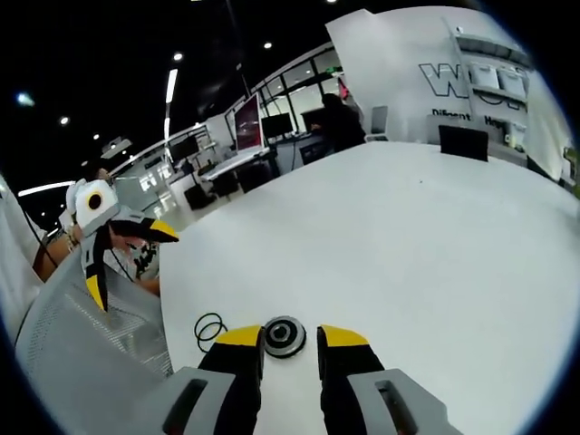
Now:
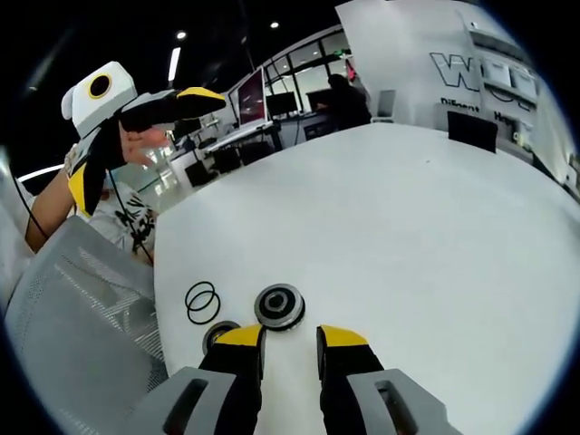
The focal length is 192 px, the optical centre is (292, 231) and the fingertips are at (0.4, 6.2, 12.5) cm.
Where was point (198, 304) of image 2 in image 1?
[207, 334]
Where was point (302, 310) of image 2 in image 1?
[303, 339]
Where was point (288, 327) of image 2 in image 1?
[292, 354]
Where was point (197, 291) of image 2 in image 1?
[205, 322]
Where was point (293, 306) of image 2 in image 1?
[295, 337]
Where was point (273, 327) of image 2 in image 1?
[277, 355]
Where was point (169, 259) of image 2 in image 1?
[175, 290]
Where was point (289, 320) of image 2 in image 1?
[292, 349]
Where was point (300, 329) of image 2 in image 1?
[302, 355]
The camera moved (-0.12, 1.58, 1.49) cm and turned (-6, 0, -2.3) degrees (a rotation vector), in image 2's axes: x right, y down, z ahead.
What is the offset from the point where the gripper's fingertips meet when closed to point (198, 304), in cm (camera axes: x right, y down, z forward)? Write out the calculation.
In image 1: (207, 334)
Lens distortion: too large to triangulate
Depth by eye ≈ 18.8 cm
Right of the camera ≈ -10.5 cm
Down from the camera ≈ 8.2 cm
Offset = (right, down, depth) - fingertips = (-10.5, 8.2, 18.8) - (0.4, 6.2, 12.5) = (-10.9, 2.0, 6.3) cm
Between the fingers? no
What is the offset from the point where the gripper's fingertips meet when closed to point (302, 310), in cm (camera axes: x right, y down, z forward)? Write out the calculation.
In image 1: (303, 339)
Lens distortion: too large to triangulate
Depth by eye ≈ 14.7 cm
Right of the camera ≈ 0.8 cm
Down from the camera ≈ 6.4 cm
Offset = (right, down, depth) - fingertips = (0.8, 6.4, 14.7) - (0.4, 6.2, 12.5) = (0.4, 0.2, 2.2) cm
Between the fingers? no
